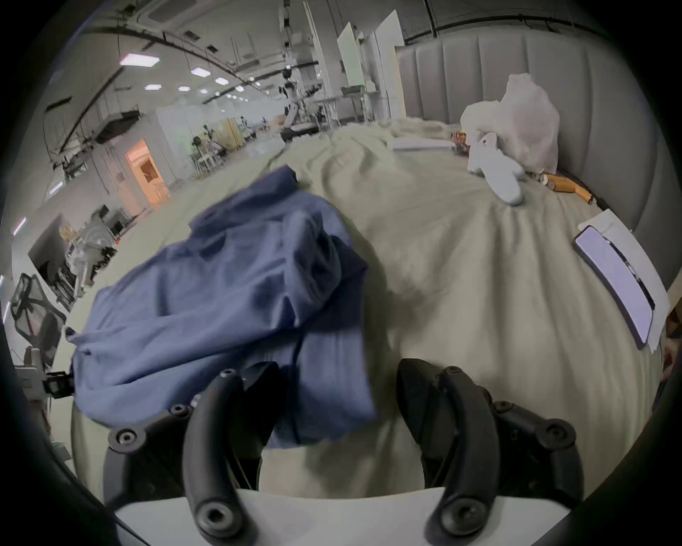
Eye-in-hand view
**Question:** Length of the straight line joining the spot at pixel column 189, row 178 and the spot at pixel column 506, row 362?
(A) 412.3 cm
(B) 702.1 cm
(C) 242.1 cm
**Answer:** B

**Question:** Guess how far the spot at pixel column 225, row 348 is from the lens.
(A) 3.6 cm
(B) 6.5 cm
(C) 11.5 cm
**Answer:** C

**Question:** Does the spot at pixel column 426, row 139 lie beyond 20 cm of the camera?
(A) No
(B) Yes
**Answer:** B

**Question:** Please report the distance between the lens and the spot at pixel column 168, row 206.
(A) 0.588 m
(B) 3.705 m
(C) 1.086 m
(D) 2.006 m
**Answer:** A

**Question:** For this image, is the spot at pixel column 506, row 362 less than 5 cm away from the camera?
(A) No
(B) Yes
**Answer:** A

